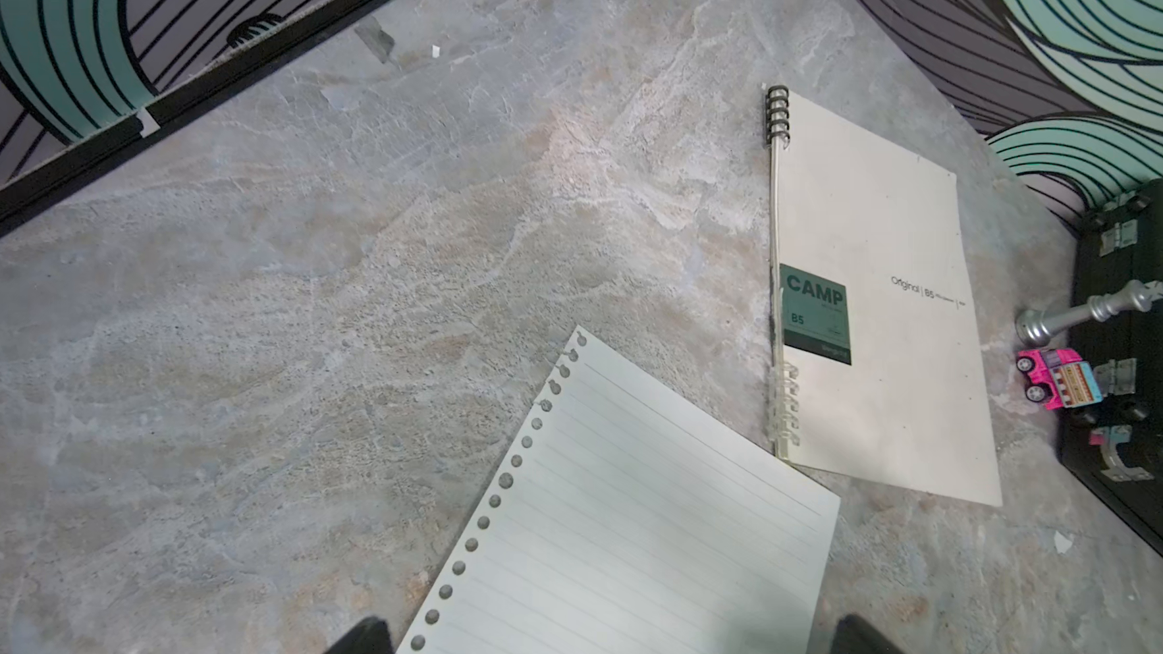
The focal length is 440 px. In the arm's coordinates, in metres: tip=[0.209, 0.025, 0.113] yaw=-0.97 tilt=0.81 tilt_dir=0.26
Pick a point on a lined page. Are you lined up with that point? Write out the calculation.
Lined page: at (611, 643)
Spot straight below the gripper: (527, 576)
Gap right in the image ≈ 0.040 m
Gap up in the image ≈ -0.027 m
Image right, in the arm's axes = (cos(yaw), sin(yaw)) = (cos(-0.97), sin(-0.97)) = (0.565, -0.825)
Image up, in the arm's axes = (-sin(yaw), cos(yaw)) = (0.825, 0.565)
Move = gap right · image right + gap up · image up = 0.040 · (0.565, -0.825) + (-0.027) · (0.825, 0.565) = (0.000, -0.048) m
Goal = tip + move = (0.209, 0.025) + (0.000, -0.048) = (0.209, -0.023) m
Length of the move = √(0.000² + (-0.048)²) = 0.048 m
Lined up (within 0.02 m)? 0.048 ≥ 0.02, so no
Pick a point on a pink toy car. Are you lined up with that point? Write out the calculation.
Pink toy car: at (1063, 382)
Spot straight below the gripper: (527, 576)
Gap right in the image ≈ 0.396 m
Gap up in the image ≈ 0.116 m
Image right, in the arm's axes = (cos(yaw), sin(yaw)) = (cos(-0.97), sin(-0.97)) = (0.565, -0.825)
Image up, in the arm's axes = (-sin(yaw), cos(yaw)) = (0.825, 0.565)
Move = gap right · image right + gap up · image up = 0.396 · (0.565, -0.825) + 0.116 · (0.825, 0.565) = (0.319, -0.261) m
Goal = tip + move = (0.209, 0.025) + (0.319, -0.261) = (0.528, -0.236) m
Length of the move = √(0.319² + (-0.261)²) = 0.412 m
Lined up (within 0.02 m)? 0.412 ≥ 0.02, so no
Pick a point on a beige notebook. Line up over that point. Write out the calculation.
Beige notebook: at (878, 404)
Spot straight below the gripper: (527, 576)
Gap right in the image ≈ 0.224 m
Gap up in the image ≈ 0.090 m
Image right, in the arm's axes = (cos(yaw), sin(yaw)) = (cos(-0.97), sin(-0.97)) = (0.565, -0.825)
Image up, in the arm's axes = (-sin(yaw), cos(yaw)) = (0.825, 0.565)
Move = gap right · image right + gap up · image up = 0.224 · (0.565, -0.825) + 0.090 · (0.825, 0.565) = (0.201, -0.134) m
Goal = tip + move = (0.209, 0.025) + (0.201, -0.134) = (0.410, -0.109) m
Length of the move = √(0.201² + (-0.134)²) = 0.242 m
Lined up before moving (within 0.02 m)? 0.242 ≥ 0.02, so no
